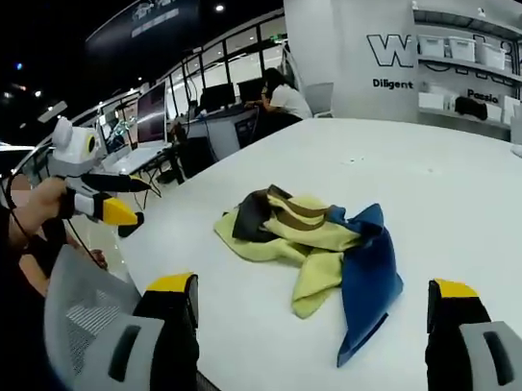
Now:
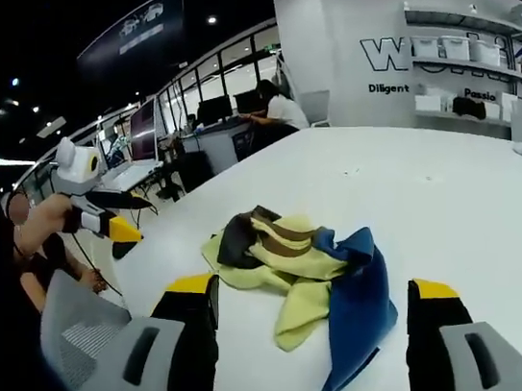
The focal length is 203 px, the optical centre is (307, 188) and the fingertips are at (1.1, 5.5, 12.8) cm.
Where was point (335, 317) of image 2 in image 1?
[348, 285]
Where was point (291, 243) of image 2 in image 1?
[305, 219]
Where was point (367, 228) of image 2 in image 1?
[377, 204]
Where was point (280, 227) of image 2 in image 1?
[294, 204]
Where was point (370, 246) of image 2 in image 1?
[380, 220]
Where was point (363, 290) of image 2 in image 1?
[373, 261]
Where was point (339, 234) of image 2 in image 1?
[349, 213]
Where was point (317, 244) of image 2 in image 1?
[331, 218]
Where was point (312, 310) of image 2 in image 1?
[326, 279]
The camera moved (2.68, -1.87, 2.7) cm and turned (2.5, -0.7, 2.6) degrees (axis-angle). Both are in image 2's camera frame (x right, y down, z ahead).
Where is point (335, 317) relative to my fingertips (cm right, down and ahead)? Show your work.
Same point in image 1: (348, 285)
Lens distortion: too large to triangulate
Depth by eye ≈ 19.4 cm
Right of the camera ≈ 3.2 cm
Down from the camera ≈ 14.6 cm
Offset = (right, down, depth) - fingertips = (3.2, 14.6, 19.4) - (1.1, 5.5, 12.8) = (2.1, 9.1, 6.6) cm
Between the fingers? no
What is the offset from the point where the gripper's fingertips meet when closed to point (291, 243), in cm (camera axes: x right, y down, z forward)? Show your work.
Same point in image 1: (305, 219)
Lens distortion: small
Without the rotation = (305, 219) rotated by (-2.5, 0.7, -2.6) degrees = (309, 228)
Parallax in x = 309 - 291 = 18 px
Pixels from centre = 309 - 307 = 2 px
Depth = (focal length × move right - pixels from centre × move ahead) / parallax = (203 × 2.68 - 2 × 2.7) / 18 = (544.04 - 5.4) / 18 = 538.64 / 18 = 29.9 cm
Right of the camera ≈ -2.4 cm
Down from the camera ≈ 8.4 cm
Offset = (right, down, depth) - fingertips = (-2.4, 8.4, 29.9) - (1.1, 5.5, 12.8) = (-3.5, 2.9, 17.1) cm
Between the fingers? no
